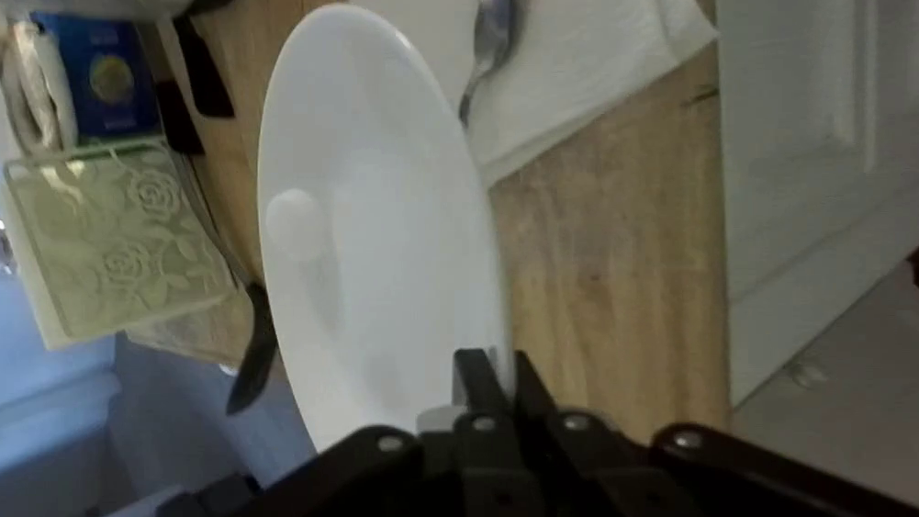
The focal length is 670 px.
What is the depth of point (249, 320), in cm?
64.5
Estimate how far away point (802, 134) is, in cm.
40.6
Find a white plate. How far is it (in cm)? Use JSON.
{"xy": [376, 201], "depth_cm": 20.6}
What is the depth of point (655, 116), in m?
0.29
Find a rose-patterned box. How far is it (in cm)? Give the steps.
Position in the image: (119, 240)
Endpoints: (15, 260), (205, 210)
Apparent span = √((205 - 15)² + (260 - 210)²) = 196 px
Physical span ≈ 16.6 cm
Depth = focal length · physical span / apparent span = 670 · 16.6 / 196 = 56.7 cm
